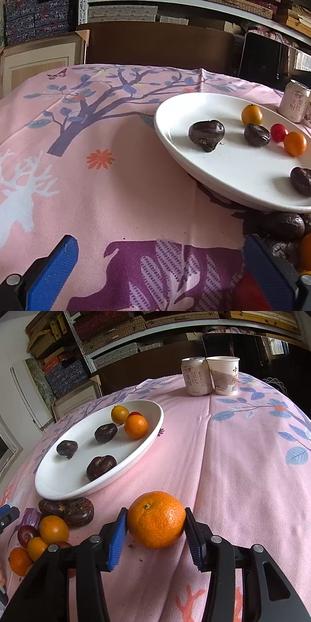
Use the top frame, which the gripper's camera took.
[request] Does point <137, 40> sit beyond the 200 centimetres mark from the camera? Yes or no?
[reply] No.
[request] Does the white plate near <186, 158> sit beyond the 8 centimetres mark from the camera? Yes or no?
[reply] Yes.
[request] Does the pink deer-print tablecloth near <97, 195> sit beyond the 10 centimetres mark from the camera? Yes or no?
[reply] Yes.
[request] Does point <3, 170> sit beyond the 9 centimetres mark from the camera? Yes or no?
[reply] Yes.
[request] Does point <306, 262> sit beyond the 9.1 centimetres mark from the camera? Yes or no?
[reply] Yes.
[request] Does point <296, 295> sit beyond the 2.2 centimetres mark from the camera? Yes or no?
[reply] Yes.
